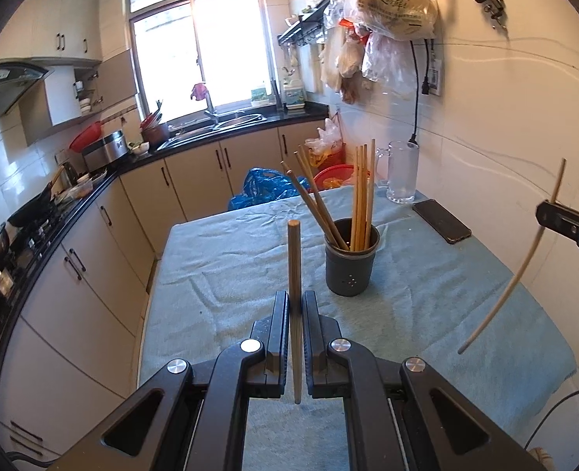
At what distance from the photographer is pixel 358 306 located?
35.5 centimetres

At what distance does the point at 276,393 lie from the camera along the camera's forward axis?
6.3 centimetres

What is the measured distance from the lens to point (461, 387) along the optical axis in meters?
0.207

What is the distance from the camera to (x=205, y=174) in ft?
4.654

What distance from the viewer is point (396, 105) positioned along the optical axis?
29.12 inches

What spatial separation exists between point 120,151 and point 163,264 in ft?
4.216

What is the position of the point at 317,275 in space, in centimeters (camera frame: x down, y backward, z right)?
(7.0, -42.0, 4.9)

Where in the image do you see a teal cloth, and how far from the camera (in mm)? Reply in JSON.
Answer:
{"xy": [228, 257], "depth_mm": 488}

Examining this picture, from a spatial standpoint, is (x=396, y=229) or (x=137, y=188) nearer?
(x=396, y=229)

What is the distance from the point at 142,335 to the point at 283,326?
1.461m

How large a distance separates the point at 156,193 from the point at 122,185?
26.0cm

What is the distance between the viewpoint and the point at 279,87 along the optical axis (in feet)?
5.391

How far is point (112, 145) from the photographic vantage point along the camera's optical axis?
45.13 inches

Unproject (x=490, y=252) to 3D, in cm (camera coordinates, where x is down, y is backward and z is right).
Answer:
(3.8, -38.5, 43.8)

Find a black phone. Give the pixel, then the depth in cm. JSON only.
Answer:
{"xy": [442, 221], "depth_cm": 48.2}

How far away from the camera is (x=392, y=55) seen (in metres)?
0.564

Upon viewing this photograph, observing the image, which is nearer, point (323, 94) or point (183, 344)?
point (183, 344)

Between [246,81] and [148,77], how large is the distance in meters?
0.872

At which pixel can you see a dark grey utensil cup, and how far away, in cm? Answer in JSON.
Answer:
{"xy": [350, 262], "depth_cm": 32.4}

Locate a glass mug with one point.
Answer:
(403,170)

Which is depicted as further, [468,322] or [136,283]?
[136,283]
